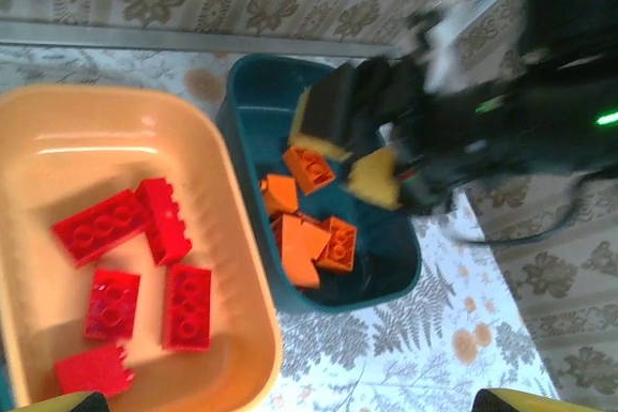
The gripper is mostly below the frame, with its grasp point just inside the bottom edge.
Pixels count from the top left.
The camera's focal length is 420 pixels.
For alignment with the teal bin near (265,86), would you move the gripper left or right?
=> Looks like left.
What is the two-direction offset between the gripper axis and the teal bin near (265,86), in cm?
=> The in-plane displacement from the gripper axis to the teal bin near (265,86) amounts to 2.0 cm left and 4.5 cm up.
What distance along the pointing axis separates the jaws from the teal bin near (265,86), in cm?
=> 37.6 cm.
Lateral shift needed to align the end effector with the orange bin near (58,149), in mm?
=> Estimate: 173 mm left.
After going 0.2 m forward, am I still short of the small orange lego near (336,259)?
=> Yes
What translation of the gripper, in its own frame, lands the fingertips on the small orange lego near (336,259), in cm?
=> Shift 5.0 cm right, 10.7 cm down and 29.5 cm forward.
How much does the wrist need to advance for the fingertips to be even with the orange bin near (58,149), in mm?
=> Still 249 mm.
